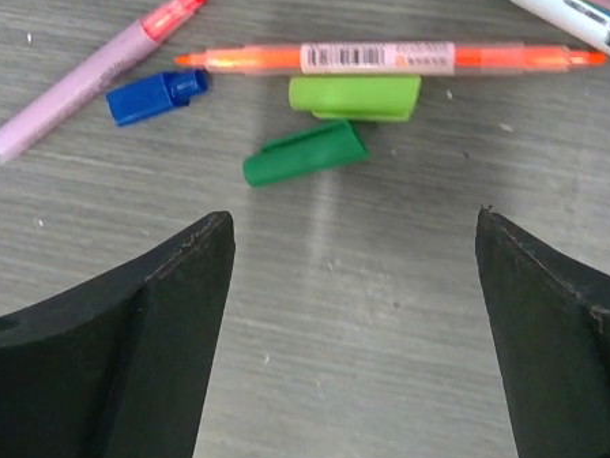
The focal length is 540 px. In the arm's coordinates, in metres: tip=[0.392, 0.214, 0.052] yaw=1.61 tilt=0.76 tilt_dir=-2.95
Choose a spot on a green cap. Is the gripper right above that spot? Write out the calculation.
Green cap: pixel (332, 143)
Going straight down, the gripper lands at: (366, 194)
Error right in the image ≈ -0.009 m
Error up in the image ≈ 0.018 m
Image right, in the arm's axes = (cos(yaw), sin(yaw)) = (cos(1.61), sin(1.61)) = (-0.039, 0.999)
Image up, in the arm's axes = (-sin(yaw), cos(yaw)) = (-0.999, -0.039)
Move = error right × image right + error up × image up = -0.009 × (-0.039, 0.999) + 0.018 × (-0.999, -0.039) = (-0.018, -0.010) m
Goal = tip + move = (0.392, 0.214) + (-0.018, -0.010) = (0.374, 0.204) m
Length of the move = √((-0.018)² + (-0.010)²) = 0.021 m
Lined up (within 0.02 m)? 0.021 ≥ 0.02, so no
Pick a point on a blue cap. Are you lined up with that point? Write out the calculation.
Blue cap: pixel (157, 94)
Going straight down, the gripper lands at: (366, 194)
Error right in the image ≈ -0.069 m
Error up in the image ≈ 0.035 m
Image right, in the arm's axes = (cos(yaw), sin(yaw)) = (cos(1.61), sin(1.61)) = (-0.039, 0.999)
Image up, in the arm's axes = (-sin(yaw), cos(yaw)) = (-0.999, -0.039)
Move = error right × image right + error up × image up = -0.069 × (-0.039, 0.999) + 0.035 × (-0.999, -0.039) = (-0.032, -0.070) m
Goal = tip + move = (0.392, 0.214) + (-0.032, -0.070) = (0.360, 0.144) m
Length of the move = √((-0.032)² + (-0.070)²) = 0.077 m
Lined up (within 0.02 m)? 0.077 ≥ 0.02, so no
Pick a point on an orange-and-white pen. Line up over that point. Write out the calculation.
Orange-and-white pen: pixel (369, 57)
Going straight down, the gripper lands at: (366, 194)
Error right in the image ≈ 0.003 m
Error up in the image ≈ 0.046 m
Image right, in the arm's axes = (cos(yaw), sin(yaw)) = (cos(1.61), sin(1.61)) = (-0.039, 0.999)
Image up, in the arm's axes = (-sin(yaw), cos(yaw)) = (-0.999, -0.039)
Move = error right × image right + error up × image up = 0.003 × (-0.039, 0.999) + 0.046 × (-0.999, -0.039) = (-0.046, 0.001) m
Goal = tip + move = (0.392, 0.214) + (-0.046, 0.001) = (0.346, 0.215) m
Length of the move = √((-0.046)² + 0.001²) = 0.046 m
Lined up already (within 0.02 m)? 0.046 ≥ 0.02, so no
